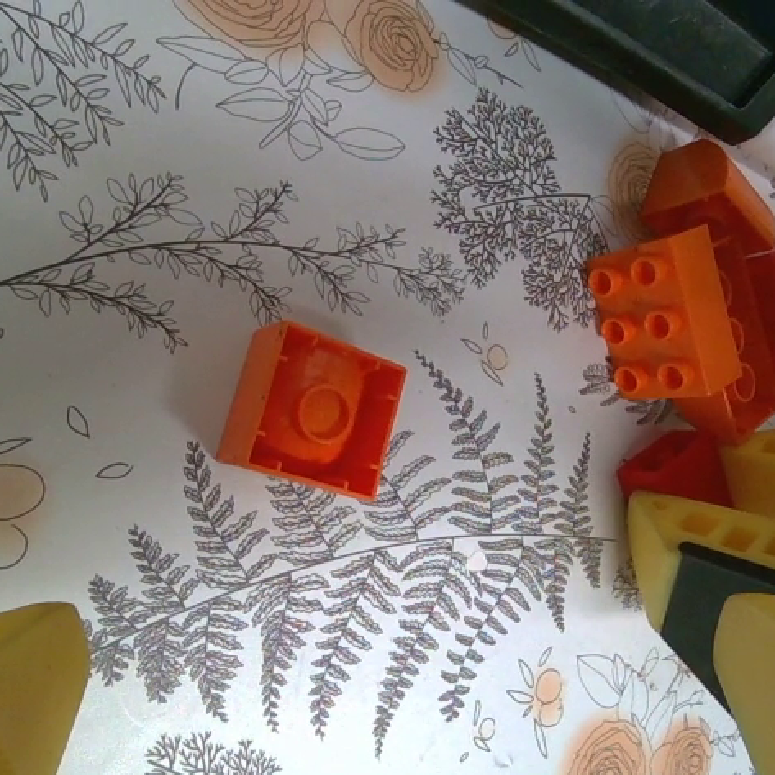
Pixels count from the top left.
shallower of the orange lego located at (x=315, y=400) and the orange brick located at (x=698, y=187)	orange lego
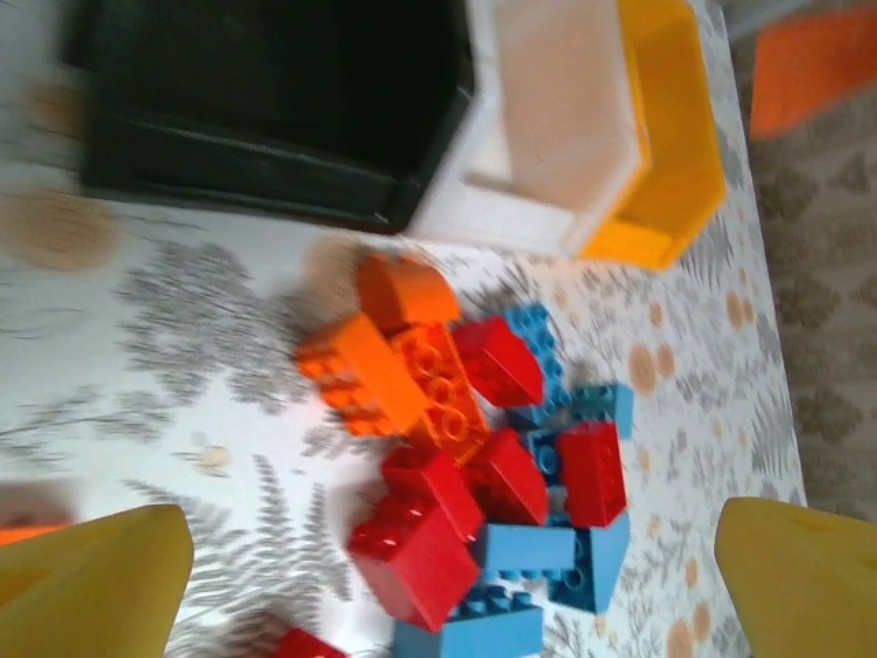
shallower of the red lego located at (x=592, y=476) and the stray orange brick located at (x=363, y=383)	stray orange brick
